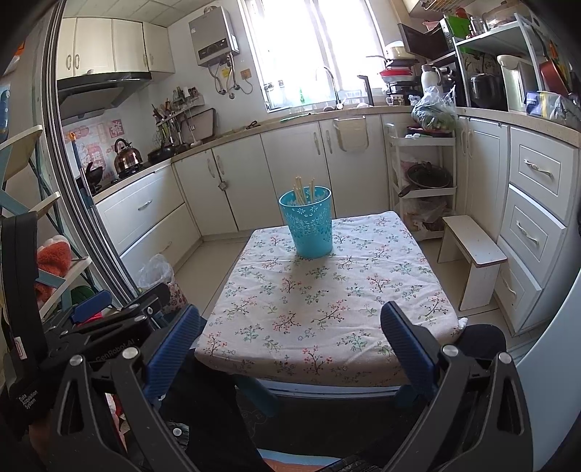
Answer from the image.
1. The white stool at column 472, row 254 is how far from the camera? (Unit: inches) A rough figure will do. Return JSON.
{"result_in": 25}
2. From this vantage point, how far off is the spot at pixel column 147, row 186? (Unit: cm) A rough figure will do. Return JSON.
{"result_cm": 122}
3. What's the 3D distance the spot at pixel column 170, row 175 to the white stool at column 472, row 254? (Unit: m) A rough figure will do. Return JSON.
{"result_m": 1.85}
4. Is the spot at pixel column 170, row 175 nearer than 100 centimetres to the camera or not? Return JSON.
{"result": false}
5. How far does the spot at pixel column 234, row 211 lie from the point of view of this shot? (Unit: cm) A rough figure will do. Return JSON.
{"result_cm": 158}
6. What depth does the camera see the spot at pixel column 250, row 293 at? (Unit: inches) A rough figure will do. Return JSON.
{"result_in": 20}
